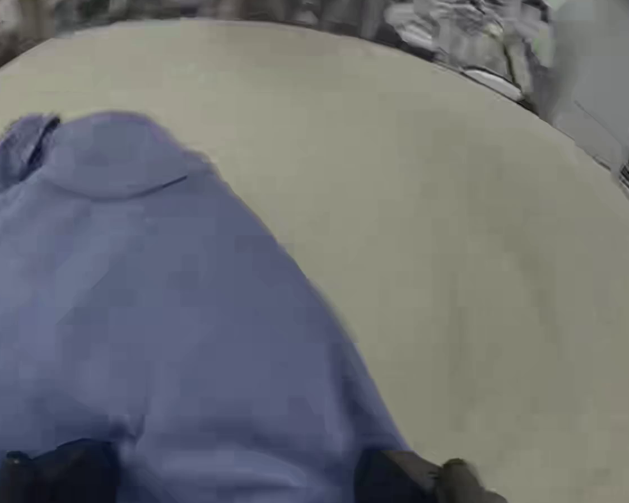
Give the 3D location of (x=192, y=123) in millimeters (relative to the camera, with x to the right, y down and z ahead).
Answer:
(-70, -81, 177)

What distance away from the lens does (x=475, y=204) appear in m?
0.185

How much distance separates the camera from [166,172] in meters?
0.177

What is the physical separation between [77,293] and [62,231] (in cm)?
4.4

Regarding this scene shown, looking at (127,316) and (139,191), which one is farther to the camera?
(139,191)

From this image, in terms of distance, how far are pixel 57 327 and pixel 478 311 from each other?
189 mm

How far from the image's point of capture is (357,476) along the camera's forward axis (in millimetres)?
112

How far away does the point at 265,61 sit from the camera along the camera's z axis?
272 mm

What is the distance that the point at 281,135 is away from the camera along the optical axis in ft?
0.598

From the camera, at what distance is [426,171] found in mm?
192

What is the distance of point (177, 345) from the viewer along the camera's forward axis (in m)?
0.120

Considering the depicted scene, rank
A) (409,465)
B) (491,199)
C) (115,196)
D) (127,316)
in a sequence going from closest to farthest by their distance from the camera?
(409,465) < (127,316) < (115,196) < (491,199)

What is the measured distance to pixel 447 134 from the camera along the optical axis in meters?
0.244

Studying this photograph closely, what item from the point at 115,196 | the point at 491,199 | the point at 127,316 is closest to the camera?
the point at 127,316

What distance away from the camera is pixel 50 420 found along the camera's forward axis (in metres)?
0.086

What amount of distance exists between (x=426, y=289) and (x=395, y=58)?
0.379 metres

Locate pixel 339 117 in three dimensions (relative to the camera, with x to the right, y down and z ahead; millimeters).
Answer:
(20, -92, 212)

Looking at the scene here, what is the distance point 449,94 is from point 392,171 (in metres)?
0.230

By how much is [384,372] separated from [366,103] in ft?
0.689

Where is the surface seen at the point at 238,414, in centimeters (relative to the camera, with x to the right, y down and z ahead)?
(-2.8, 6.3, 11.0)

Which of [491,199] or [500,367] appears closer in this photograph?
[500,367]

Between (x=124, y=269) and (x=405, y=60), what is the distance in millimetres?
440
